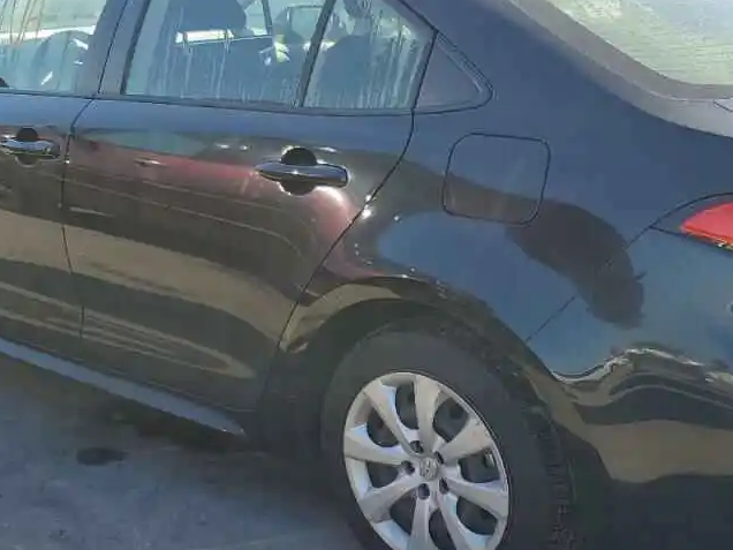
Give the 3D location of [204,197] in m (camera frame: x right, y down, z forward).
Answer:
(-0.42, -0.20, 3.26)

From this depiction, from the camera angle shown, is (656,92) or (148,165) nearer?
(656,92)

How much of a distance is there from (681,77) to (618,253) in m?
0.47

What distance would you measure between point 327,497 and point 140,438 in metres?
0.74

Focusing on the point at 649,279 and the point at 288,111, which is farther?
the point at 288,111

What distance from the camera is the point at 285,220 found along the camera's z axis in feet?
10.2

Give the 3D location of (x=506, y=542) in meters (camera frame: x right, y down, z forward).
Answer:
(0.32, 0.62, 2.85)

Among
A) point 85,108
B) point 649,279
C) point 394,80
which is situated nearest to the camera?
point 649,279

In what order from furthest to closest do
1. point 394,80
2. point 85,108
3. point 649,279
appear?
point 85,108 > point 394,80 > point 649,279

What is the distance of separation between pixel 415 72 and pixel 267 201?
19.7 inches

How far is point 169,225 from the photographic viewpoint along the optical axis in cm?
336

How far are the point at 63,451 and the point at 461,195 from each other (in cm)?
180

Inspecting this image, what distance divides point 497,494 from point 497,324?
42cm

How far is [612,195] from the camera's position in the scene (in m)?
2.57

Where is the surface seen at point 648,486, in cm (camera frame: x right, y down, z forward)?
(60, 45, 262)

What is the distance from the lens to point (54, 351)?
3.89 m

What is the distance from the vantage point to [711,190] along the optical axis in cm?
247

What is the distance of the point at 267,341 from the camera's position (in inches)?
127

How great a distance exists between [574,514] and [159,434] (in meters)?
1.72

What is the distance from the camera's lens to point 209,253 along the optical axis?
3.28 metres

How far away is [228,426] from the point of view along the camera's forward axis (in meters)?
3.41

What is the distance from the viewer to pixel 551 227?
2.64 m
